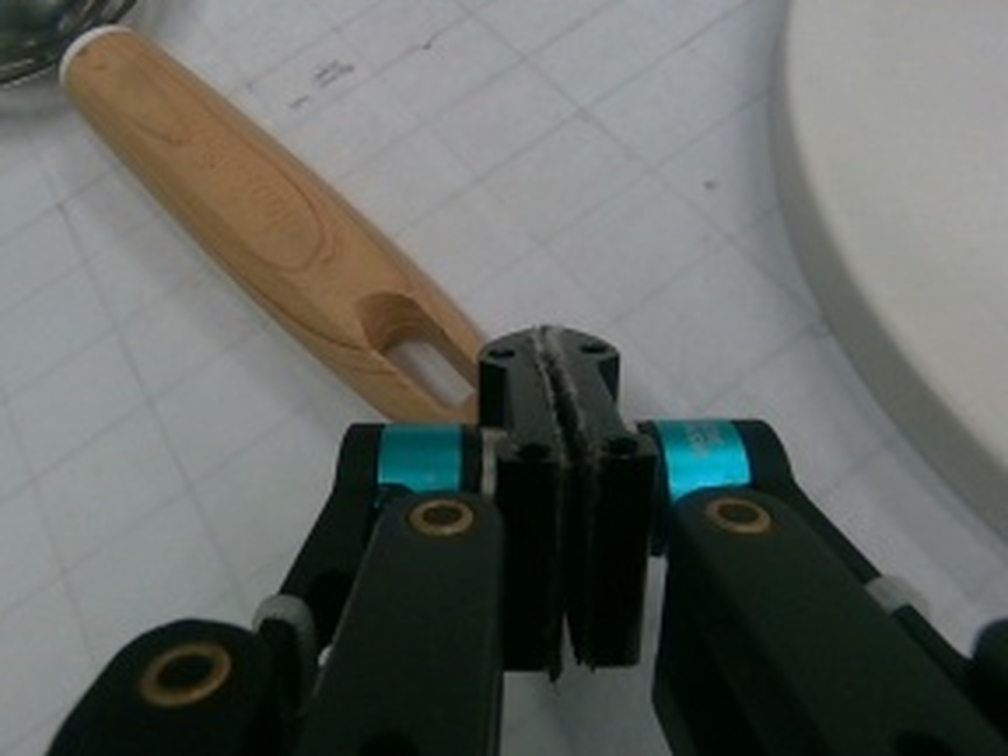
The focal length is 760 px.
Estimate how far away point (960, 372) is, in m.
0.10
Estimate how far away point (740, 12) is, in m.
0.15
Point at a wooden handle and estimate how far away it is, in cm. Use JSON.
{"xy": [267, 218], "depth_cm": 12.4}
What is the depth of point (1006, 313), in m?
0.10
